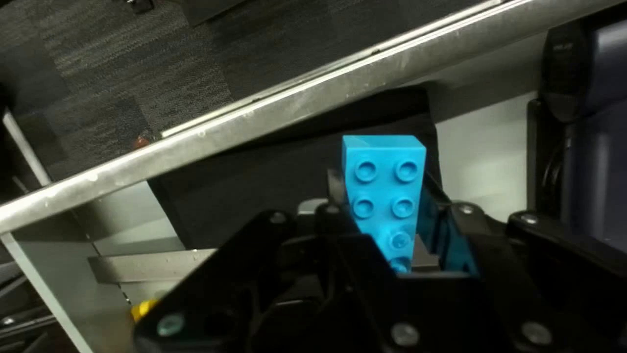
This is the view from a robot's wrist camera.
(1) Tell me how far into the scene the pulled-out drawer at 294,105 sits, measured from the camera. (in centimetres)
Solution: 19.2 cm.
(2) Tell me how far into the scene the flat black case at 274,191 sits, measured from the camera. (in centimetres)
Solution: 25.1 cm.
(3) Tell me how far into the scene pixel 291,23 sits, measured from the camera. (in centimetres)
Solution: 100.3 cm.
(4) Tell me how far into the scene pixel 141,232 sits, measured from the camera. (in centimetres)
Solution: 32.4 cm.
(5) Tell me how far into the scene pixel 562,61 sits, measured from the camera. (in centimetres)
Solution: 19.2 cm.
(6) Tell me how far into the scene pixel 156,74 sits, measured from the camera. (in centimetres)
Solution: 109.7 cm.
